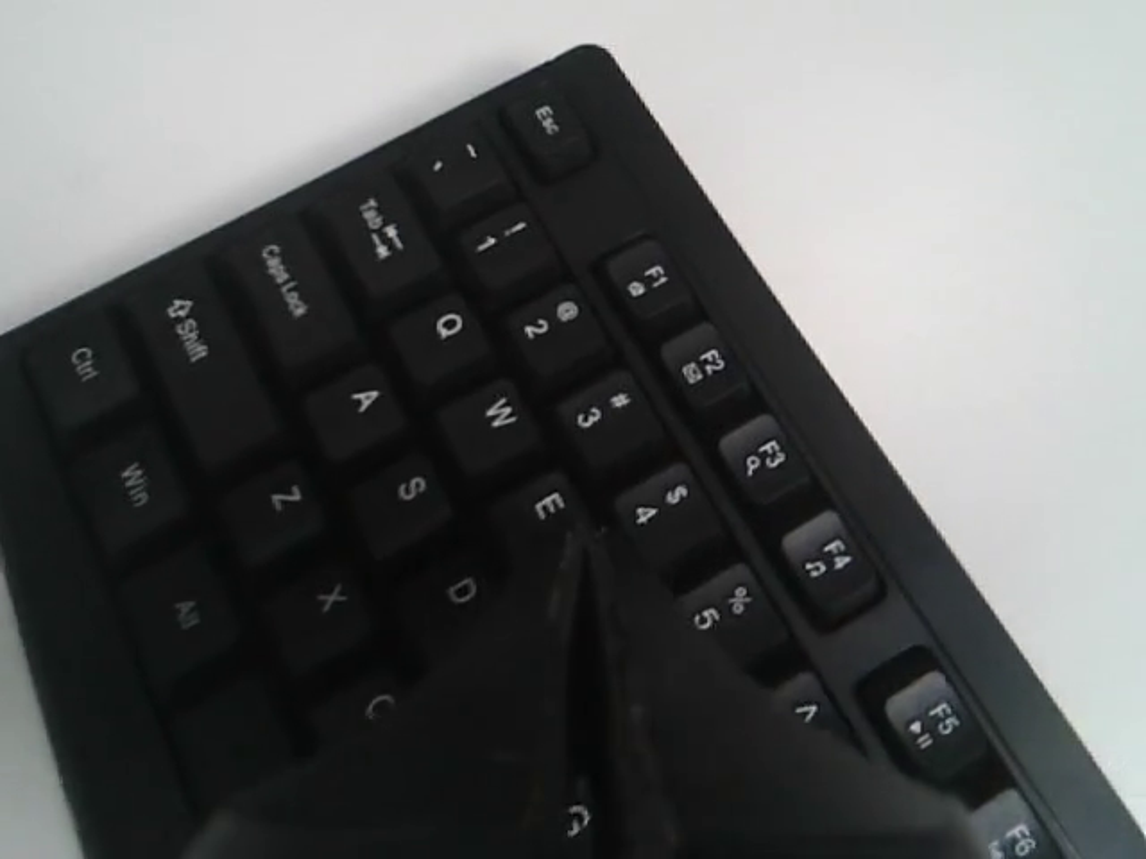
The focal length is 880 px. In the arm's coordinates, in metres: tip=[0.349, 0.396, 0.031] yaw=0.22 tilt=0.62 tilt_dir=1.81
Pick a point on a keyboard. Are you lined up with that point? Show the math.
Keyboard: pixel (283, 442)
Where the gripper would land if it went straight down: (579, 639)
Gap right in the image: about -0.051 m
Gap up in the image: about 0.032 m
Image right, in the arm's axes = (cos(yaw), sin(yaw)) = (cos(0.22), sin(0.22)) = (0.976, 0.218)
Image up, in the arm's axes = (-sin(yaw), cos(yaw)) = (-0.218, 0.976)
Move = gap right * image right + gap up * image up = -0.051 * (0.976, 0.218) + 0.032 * (-0.218, 0.976) = (-0.057, 0.020) m
New position = tip + move = (0.349, 0.396) + (-0.057, 0.020) = (0.292, 0.416) m
Length of the move = sqrt((-0.057)^2 + 0.020^2) = 0.060 m
Lined up (within 0.02 m)? 0.060 >= 0.02, so no
